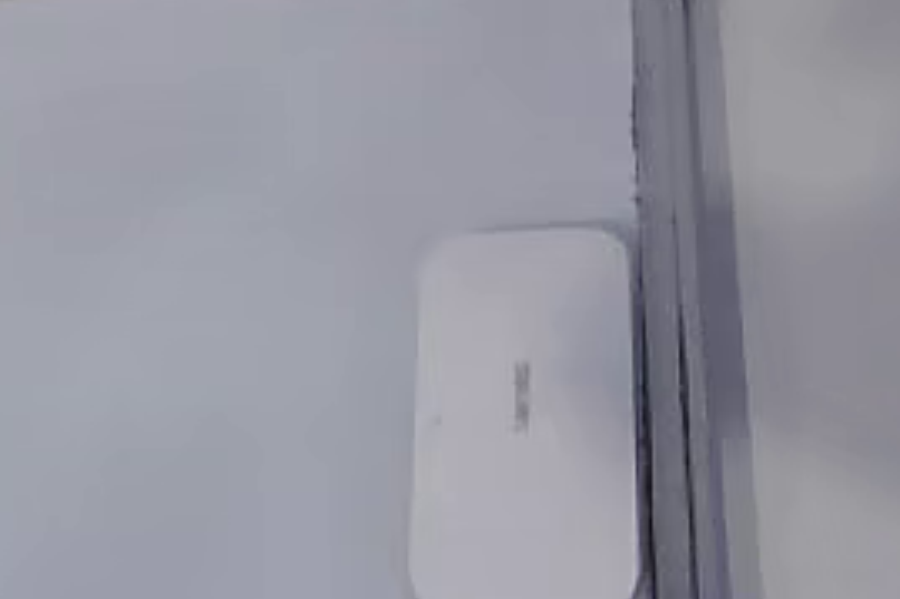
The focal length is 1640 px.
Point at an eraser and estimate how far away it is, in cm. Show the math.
Position in the image: (526, 436)
Edges: (416, 431), (634, 431)
Size in the image = 634 - 416 = 218 px
Real size ≈ 6.1 cm
Depth = focal length · real size / size in the image = 1640 · 6.1 / 218 = 45.9 cm
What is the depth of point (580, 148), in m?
0.53
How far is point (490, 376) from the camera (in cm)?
47.7
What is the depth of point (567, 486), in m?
0.45
